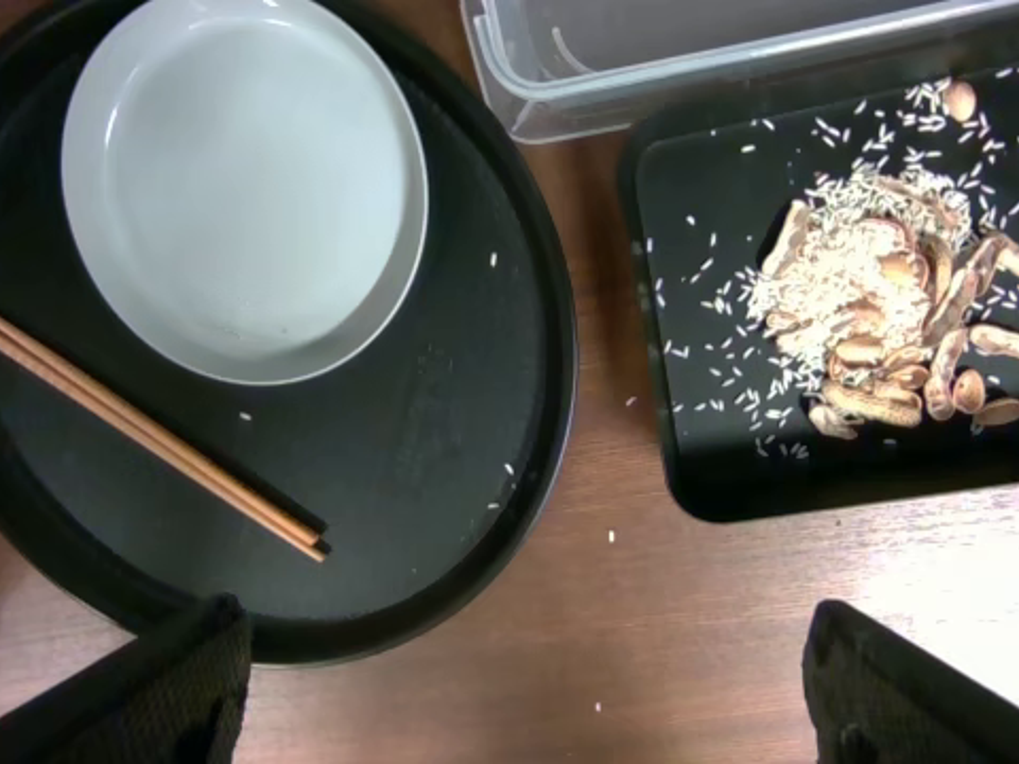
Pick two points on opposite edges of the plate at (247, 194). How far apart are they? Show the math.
Actual span ≈ 18.4 cm
Edge pixels: (64, 192), (425, 192)
Apparent span = 425 - 64 = 361 px
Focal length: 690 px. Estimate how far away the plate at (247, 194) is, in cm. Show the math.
Depth = focal length · actual span / apparent span = 690 · 18.4 / 361 = 35.2 cm
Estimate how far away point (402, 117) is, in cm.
32.7
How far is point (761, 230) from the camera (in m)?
0.326
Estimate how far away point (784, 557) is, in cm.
36.4
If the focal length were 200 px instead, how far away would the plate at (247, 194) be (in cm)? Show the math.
Depth = focal length · actual span / apparent span = 200 · 18.4 / 361 = 10.2 cm
